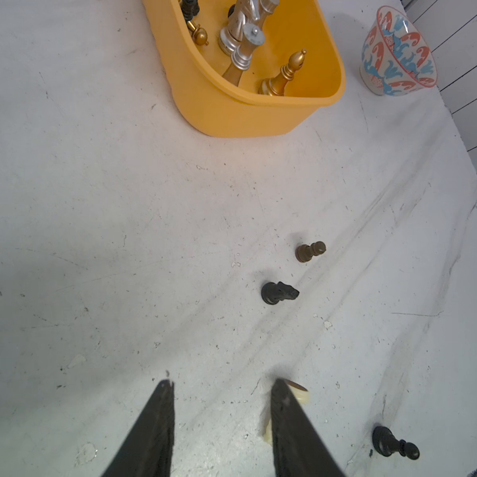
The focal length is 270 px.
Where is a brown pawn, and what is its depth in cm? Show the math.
Position in the image: (305, 251)
Edge pixels: (296, 257), (324, 243)
Size in pixels = √((324 - 296)² + (257 - 243)²) = 31 px
Real size ≈ 2.6 cm
Depth = focal length · real size / size in pixels = 270 · 2.6 / 31 = 22.6 cm
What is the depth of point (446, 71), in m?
0.551
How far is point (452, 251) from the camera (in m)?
0.376
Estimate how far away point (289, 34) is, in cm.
28.7
